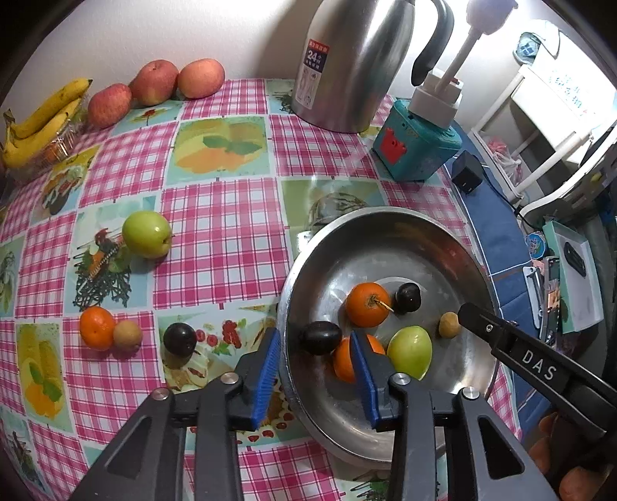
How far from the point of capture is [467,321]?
0.144 metres

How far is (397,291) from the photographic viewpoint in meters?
0.200

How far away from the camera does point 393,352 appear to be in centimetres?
16.7

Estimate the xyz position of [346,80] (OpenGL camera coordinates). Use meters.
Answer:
(0.040, 0.220, -0.206)

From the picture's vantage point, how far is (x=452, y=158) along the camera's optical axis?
33.0 centimetres

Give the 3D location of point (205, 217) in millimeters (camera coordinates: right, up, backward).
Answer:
(-97, 49, -196)

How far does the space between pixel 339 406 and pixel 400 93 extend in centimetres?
54.7

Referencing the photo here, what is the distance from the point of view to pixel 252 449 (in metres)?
0.142

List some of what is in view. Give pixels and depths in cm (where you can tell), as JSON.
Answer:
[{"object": "small brown fruit", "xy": [127, 333], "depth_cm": 13.1}, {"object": "steel bowl", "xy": [385, 211], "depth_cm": 20.1}, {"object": "steel flask", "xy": [346, 66]}, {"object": "teal box", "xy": [417, 150], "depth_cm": 21.3}, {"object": "dark plum", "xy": [178, 339], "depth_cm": 14.2}, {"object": "green fruit", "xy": [409, 350], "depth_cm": 16.2}]

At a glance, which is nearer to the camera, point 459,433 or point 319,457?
point 459,433

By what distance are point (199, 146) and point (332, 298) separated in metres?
0.219

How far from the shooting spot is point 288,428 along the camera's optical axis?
154 mm

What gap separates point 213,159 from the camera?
0.217 meters

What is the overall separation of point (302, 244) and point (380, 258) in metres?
0.076

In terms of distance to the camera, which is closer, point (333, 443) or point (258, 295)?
point (333, 443)

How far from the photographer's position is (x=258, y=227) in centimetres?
20.4

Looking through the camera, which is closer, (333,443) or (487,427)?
(487,427)

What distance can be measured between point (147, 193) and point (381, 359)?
9.79 inches
